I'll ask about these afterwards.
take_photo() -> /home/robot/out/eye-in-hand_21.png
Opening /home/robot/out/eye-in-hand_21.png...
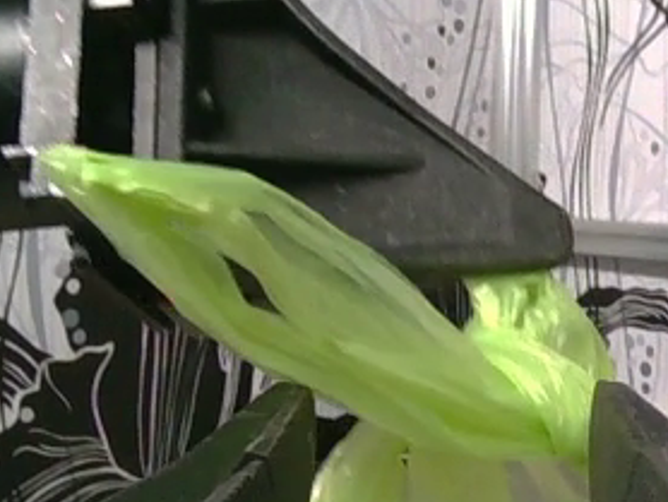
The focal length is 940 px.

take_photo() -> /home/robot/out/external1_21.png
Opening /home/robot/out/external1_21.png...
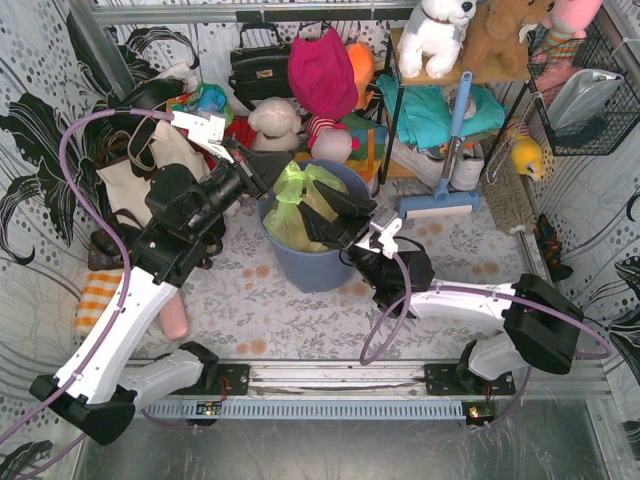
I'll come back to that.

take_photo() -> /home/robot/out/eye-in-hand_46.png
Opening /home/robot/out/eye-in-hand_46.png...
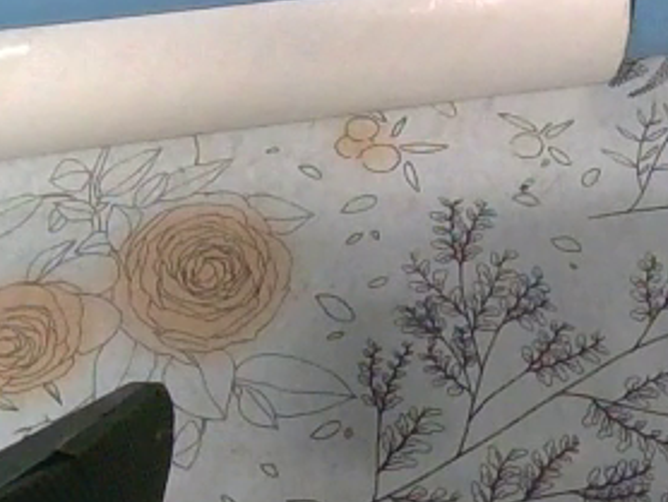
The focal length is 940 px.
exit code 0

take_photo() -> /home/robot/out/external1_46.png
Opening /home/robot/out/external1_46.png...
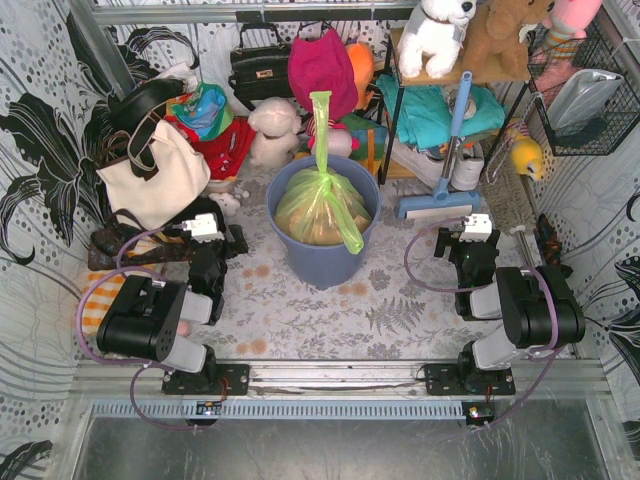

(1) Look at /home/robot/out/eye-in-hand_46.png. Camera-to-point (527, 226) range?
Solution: 21.6 cm
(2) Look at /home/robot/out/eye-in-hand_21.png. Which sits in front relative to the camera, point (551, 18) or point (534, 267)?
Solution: point (534, 267)
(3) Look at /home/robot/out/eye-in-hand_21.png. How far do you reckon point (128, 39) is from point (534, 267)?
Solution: 9.2 cm
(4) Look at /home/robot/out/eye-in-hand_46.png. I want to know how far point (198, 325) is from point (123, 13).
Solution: 6.6 cm
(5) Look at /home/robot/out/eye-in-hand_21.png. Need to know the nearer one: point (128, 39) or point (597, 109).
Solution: point (128, 39)
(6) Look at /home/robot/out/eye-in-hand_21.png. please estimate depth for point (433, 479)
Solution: 18.0 cm
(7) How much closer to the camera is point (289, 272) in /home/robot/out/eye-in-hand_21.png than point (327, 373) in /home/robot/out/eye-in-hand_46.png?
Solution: 4.7 cm
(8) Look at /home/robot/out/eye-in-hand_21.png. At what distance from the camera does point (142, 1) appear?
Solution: 18.6 cm
